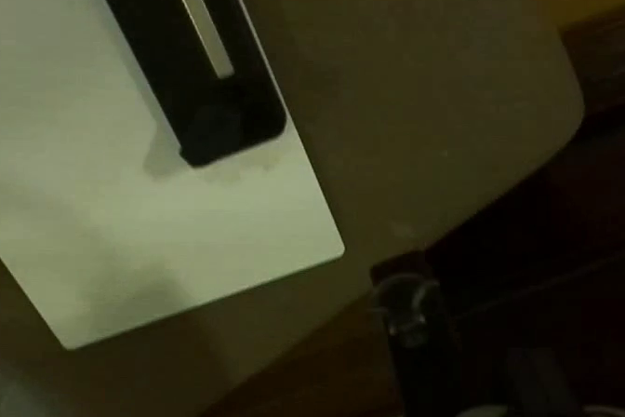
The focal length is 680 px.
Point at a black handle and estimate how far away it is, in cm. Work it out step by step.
Pixel: (210, 79)
Endpoints: (144, 73), (247, 23)
Span in pixels = √((247 − 144)² + (73 − 23)²) = 114 px
Real span ≈ 6.0 cm
Distance from the camera = focal length × real span ÷ span in pixels = 680 × 6.0 ÷ 114 = 35.8 cm
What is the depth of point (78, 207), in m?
0.404
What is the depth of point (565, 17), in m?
0.853
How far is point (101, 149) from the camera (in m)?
0.387
